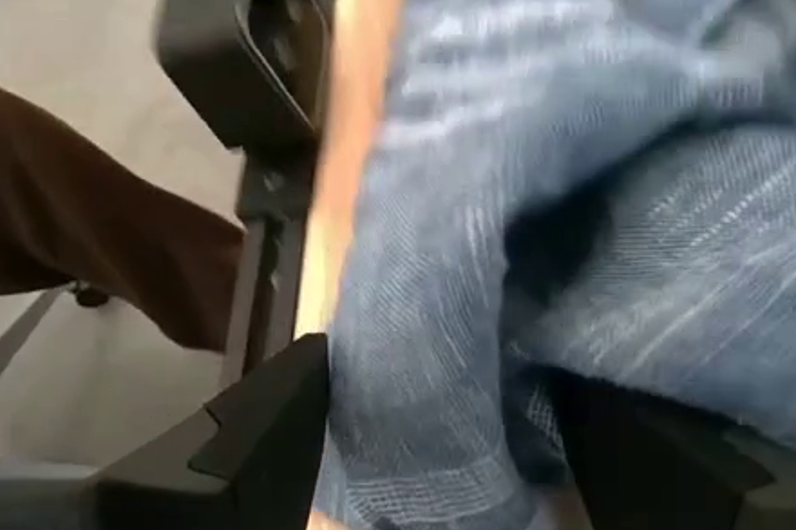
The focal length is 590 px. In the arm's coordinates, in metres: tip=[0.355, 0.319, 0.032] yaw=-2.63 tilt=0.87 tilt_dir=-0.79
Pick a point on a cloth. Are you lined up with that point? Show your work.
Cloth: at (663, 214)
Spot straight below the gripper: (448, 362)
Error right in the image ≈ 0.037 m
Error up in the image ≈ 0.010 m
Image right, in the arm's axes = (cos(yaw), sin(yaw)) = (cos(-2.63), sin(-2.63)) = (-0.872, -0.490)
Image up, in the arm's axes = (-sin(yaw), cos(yaw)) = (0.490, -0.872)
Move = error right * image right + error up * image up = 0.037 * (-0.872, -0.490) + 0.010 * (0.490, -0.872) = (-0.027, -0.027) m
Goal = tip + move = (0.355, 0.319) + (-0.027, -0.027) = (0.328, 0.292) m
Distance to move = sqrt((-0.027)^2 + (-0.027)^2) = 0.038 m
Lined up (within 0.02 m)? 0.038 >= 0.02, so no
